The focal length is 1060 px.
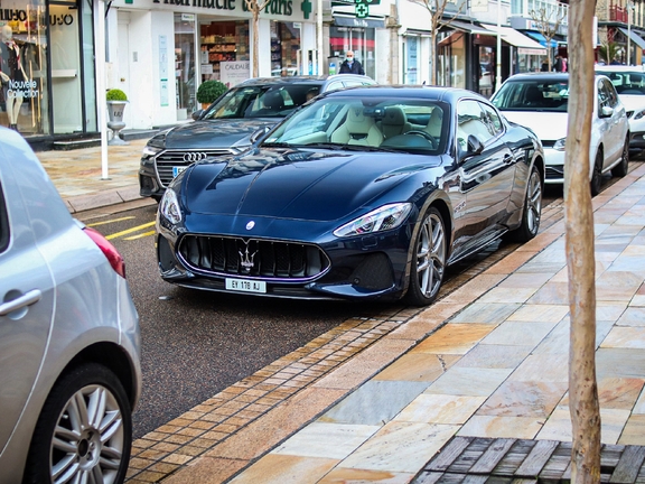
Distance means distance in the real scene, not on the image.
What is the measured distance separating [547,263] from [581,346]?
5.52 m

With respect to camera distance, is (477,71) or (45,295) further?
(477,71)

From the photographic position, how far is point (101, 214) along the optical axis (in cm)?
1301

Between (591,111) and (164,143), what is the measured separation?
9.41 meters

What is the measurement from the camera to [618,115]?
1560 cm

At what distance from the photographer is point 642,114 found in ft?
63.2

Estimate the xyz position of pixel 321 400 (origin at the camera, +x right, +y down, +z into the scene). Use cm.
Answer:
(0, 82, 546)

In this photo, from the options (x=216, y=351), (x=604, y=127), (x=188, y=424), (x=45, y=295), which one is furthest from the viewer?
(x=604, y=127)

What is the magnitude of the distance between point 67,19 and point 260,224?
1629 cm

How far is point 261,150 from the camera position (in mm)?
8656

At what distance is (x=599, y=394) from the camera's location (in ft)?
17.2

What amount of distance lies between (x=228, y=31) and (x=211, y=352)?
79.2 ft

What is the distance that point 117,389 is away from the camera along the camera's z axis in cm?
405

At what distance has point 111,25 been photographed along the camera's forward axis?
23.8 meters

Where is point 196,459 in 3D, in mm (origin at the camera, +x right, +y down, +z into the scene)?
(-558, 965, 4703)

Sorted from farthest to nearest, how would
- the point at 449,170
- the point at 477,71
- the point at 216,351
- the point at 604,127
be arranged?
1. the point at 477,71
2. the point at 604,127
3. the point at 449,170
4. the point at 216,351

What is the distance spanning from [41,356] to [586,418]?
188cm

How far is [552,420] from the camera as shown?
491 cm

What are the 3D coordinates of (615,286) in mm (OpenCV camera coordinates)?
(2217, 335, 8039)

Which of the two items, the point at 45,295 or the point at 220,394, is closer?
the point at 45,295

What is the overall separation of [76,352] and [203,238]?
3.62 m

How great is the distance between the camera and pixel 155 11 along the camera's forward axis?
26094mm

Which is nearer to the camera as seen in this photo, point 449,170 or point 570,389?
point 570,389
